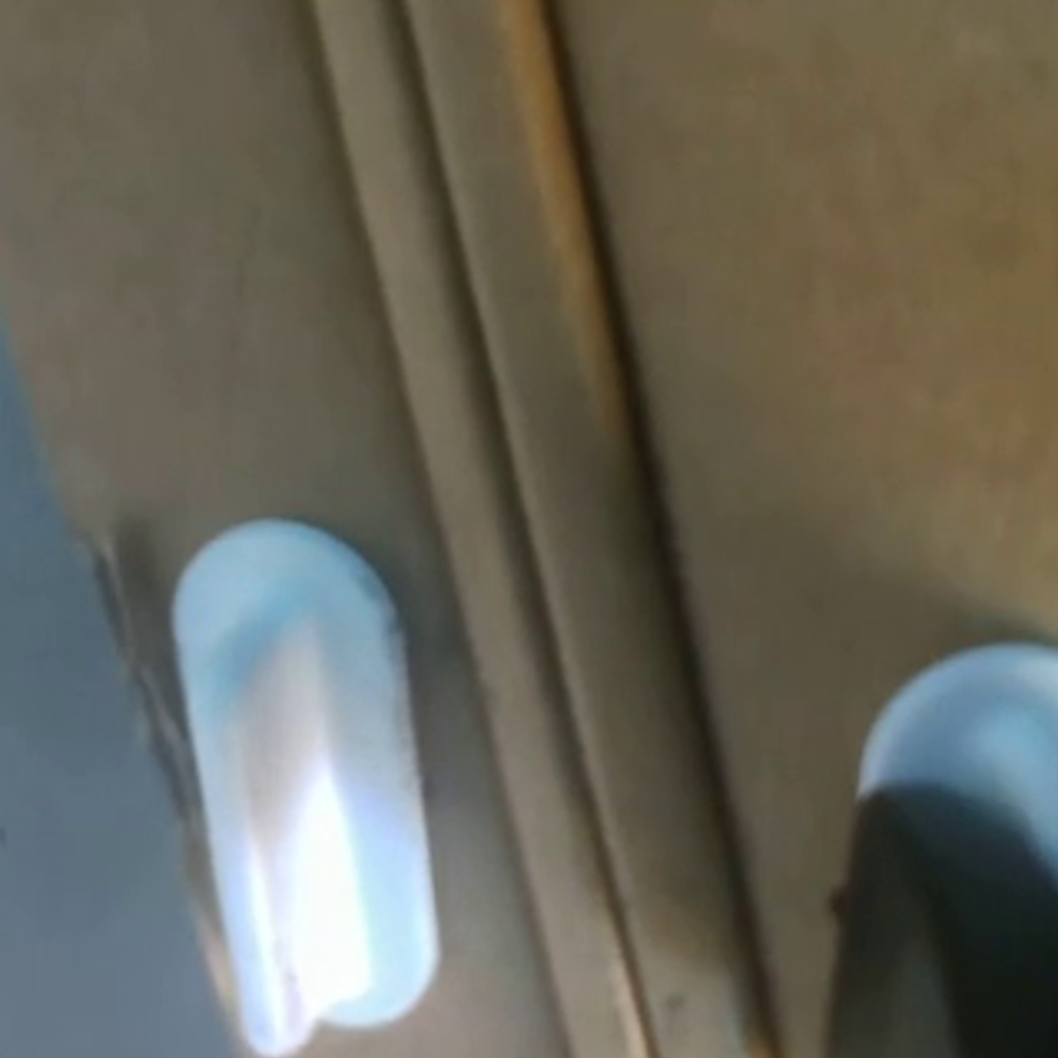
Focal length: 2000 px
* **direct distance the brown shoe box at [127, 144]–the white oval handle at [303, 784] (meters):** 0.04
* **distance from camera to the white oval handle at [303, 784] (meters):** 0.13
* **the brown shoe box at [127, 144] depth estimate (meters):** 0.12
